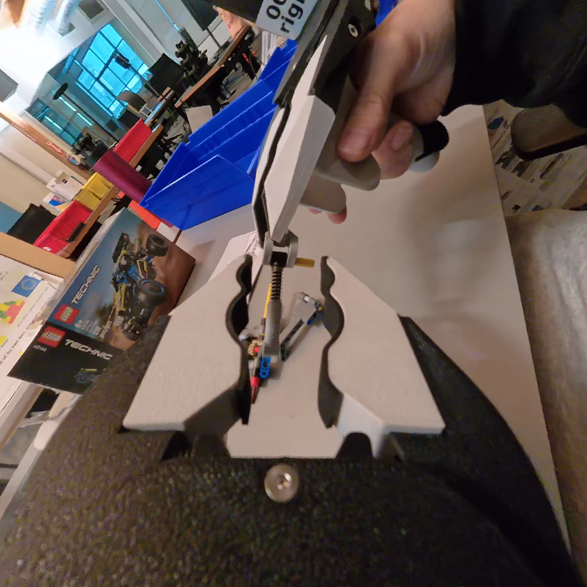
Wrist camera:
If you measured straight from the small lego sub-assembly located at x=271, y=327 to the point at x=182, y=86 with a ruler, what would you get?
about 411.9 centimetres
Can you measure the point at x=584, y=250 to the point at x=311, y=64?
about 24.5 centimetres
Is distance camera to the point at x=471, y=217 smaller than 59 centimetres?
yes
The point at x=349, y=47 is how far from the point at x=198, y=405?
about 15.6 centimetres
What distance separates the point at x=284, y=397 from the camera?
about 25.3 centimetres
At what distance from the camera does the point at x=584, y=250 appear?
about 22.5 centimetres
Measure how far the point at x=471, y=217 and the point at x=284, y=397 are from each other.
about 22.0 centimetres
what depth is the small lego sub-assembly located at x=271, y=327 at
about 13.9 centimetres
